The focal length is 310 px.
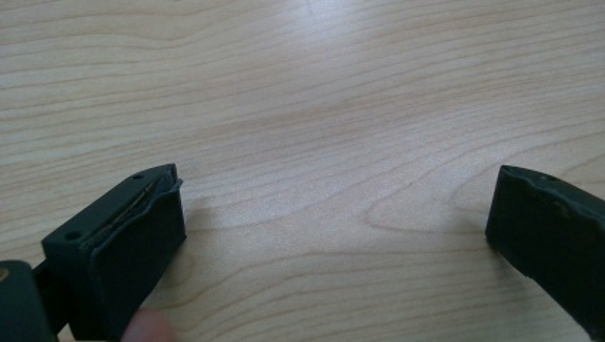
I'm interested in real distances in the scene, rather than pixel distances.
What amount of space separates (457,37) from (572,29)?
5.0 cm

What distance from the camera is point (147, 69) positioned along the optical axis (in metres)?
0.12

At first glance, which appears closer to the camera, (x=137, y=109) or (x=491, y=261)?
(x=491, y=261)

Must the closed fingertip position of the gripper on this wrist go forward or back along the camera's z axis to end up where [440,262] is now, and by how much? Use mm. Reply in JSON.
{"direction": "back", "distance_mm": 18}

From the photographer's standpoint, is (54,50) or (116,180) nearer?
(116,180)

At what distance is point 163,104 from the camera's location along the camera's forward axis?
0.12 metres

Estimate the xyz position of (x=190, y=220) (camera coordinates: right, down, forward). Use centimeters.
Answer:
(-3.6, 1.6, 10.0)

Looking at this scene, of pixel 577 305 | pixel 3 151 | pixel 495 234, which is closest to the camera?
pixel 577 305

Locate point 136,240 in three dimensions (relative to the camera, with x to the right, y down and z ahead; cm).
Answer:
(-3.6, 1.5, 6.6)

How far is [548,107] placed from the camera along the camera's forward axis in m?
0.12

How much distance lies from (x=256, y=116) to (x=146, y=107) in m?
0.04

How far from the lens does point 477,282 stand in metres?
0.09

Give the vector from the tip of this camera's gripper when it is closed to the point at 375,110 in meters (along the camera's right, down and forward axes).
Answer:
(0.017, -0.025, 0.004)

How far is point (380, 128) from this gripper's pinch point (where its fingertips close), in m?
0.03

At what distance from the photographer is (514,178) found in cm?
7.4

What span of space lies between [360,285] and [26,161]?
0.12m

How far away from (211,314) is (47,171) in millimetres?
77

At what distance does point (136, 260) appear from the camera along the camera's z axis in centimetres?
6.6

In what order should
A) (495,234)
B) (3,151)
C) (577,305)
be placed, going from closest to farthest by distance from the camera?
(577,305) → (495,234) → (3,151)

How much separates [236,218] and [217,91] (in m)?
0.05

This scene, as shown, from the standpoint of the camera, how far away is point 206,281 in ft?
0.30

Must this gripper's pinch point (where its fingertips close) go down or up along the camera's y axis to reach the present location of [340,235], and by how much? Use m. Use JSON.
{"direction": "down", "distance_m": 0.018}

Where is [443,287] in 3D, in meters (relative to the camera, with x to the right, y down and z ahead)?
(0.041, 0.034, 0.090)

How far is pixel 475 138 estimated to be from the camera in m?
0.11

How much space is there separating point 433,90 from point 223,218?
91mm

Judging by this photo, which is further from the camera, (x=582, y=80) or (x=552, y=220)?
(x=582, y=80)

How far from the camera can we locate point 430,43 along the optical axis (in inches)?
5.07
